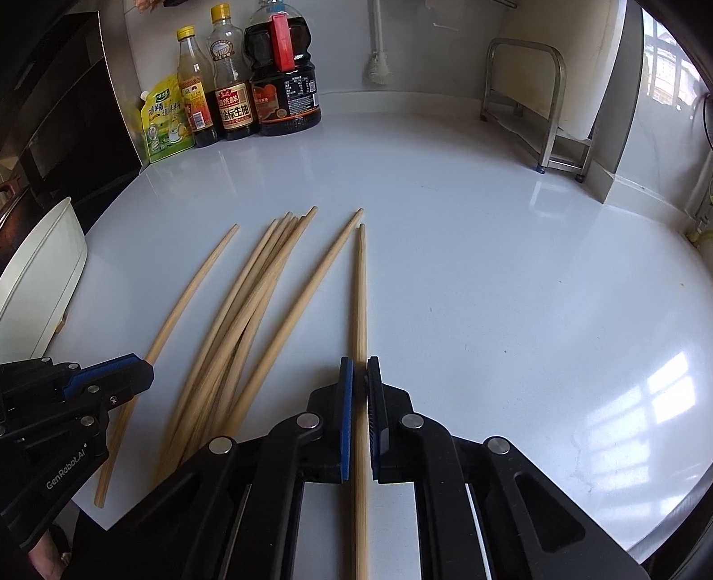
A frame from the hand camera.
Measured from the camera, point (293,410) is 0.118m away.
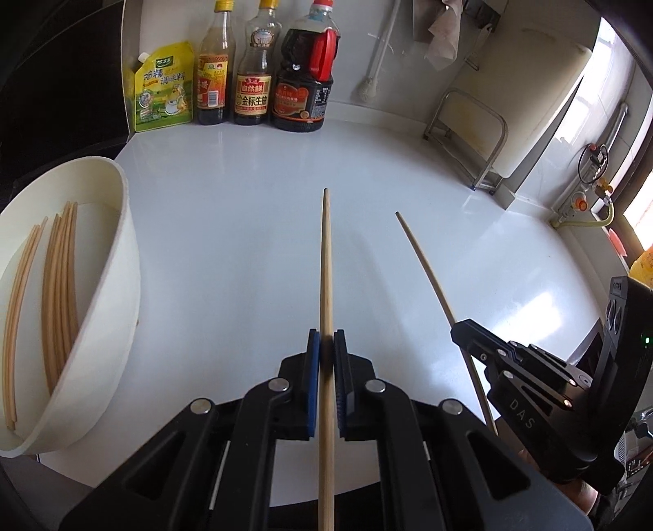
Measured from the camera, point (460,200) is 0.383m away.
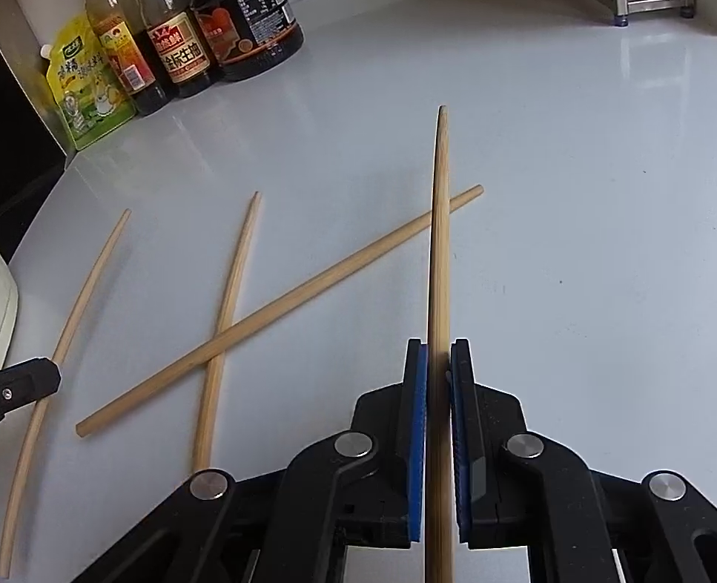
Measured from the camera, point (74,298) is 0.301m away.
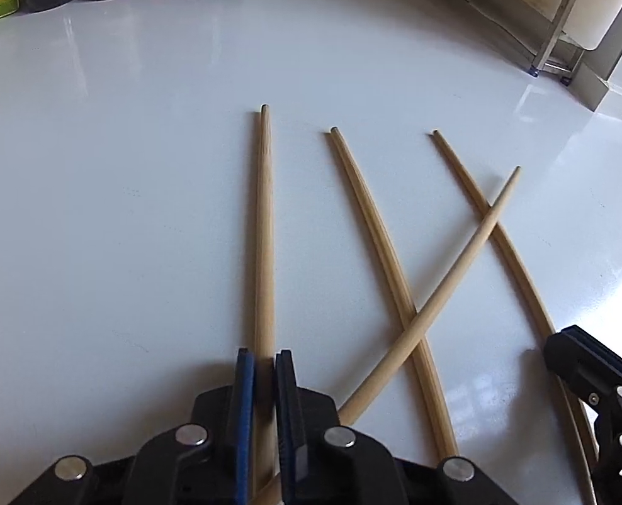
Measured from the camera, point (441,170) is 0.207m away.
